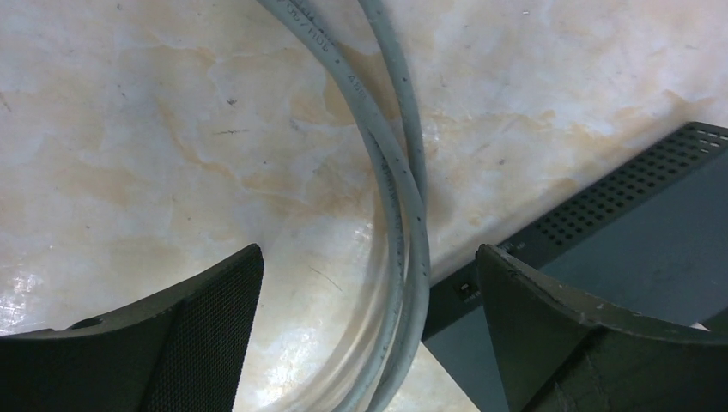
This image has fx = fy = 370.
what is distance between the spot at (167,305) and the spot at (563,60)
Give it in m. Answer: approx. 0.159m
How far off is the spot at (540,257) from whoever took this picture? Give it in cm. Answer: approx. 15.8cm
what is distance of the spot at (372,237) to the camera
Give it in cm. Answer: approx. 16.2cm
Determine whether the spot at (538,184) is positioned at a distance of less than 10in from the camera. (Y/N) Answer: Y
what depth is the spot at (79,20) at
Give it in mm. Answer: approx. 110mm
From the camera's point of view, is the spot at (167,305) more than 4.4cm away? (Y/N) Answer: Y
